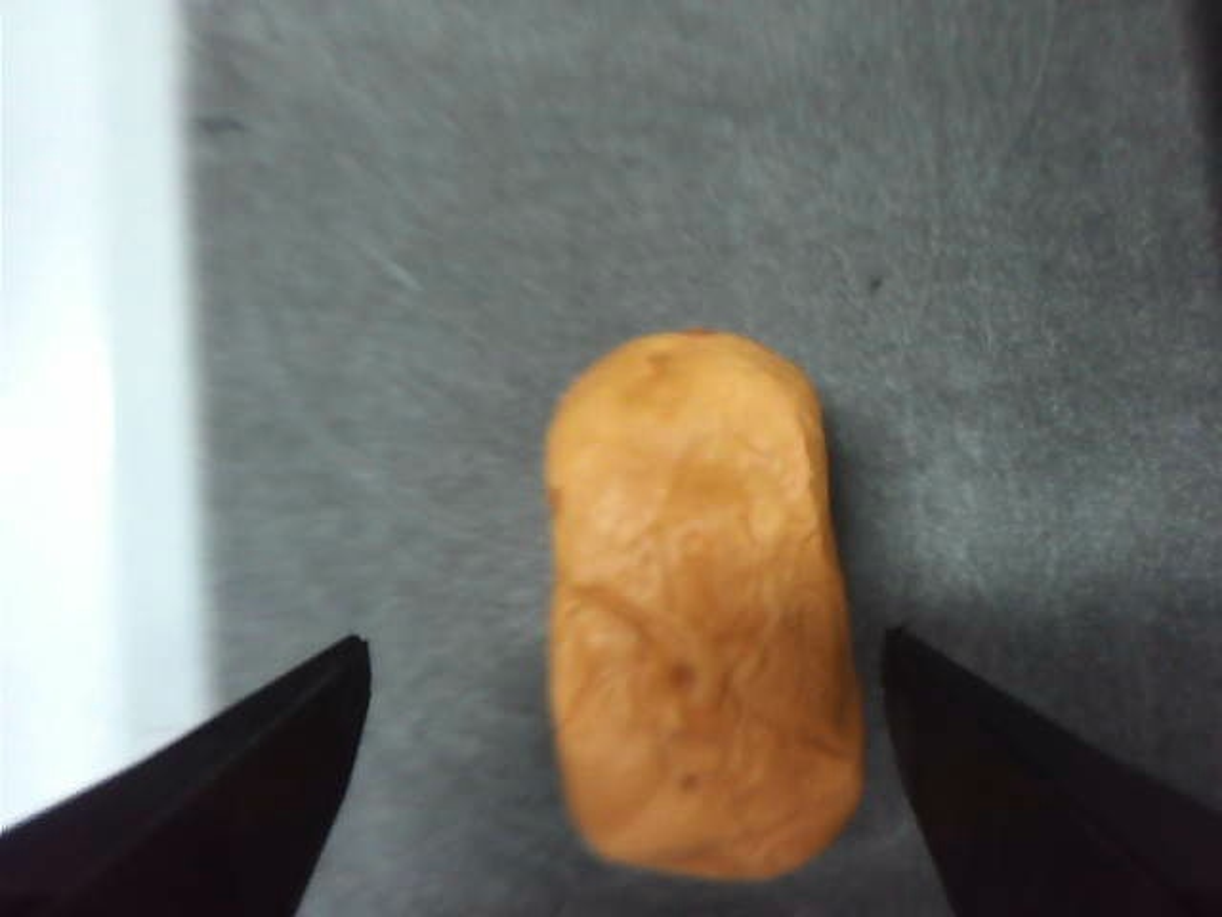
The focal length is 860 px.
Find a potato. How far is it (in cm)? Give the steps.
Pixel: (697, 602)
Opposite edges: (678, 334), (719, 877)
Span in the image = sqrt((719 - 678)^2 + (877 - 334)^2) = 545 px
Real span ≈ 8.4 cm
Distance from the camera = focal length * real span / span in the image = 860 * 8.4 / 545 = 13.3 cm
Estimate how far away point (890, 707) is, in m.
0.12
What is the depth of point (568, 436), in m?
0.14
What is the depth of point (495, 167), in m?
0.18
